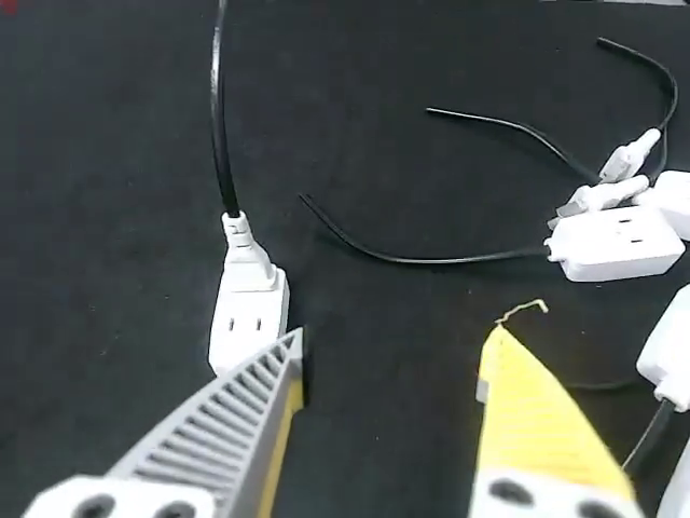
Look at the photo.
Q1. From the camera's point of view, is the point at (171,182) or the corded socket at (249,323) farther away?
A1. the point at (171,182)

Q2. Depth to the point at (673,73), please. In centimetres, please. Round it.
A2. 31 centimetres

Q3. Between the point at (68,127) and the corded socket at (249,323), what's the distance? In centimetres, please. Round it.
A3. 21 centimetres

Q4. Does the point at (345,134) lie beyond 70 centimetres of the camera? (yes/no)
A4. no

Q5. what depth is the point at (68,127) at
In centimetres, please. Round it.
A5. 32 centimetres

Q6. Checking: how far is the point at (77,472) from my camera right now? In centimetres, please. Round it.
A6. 20 centimetres

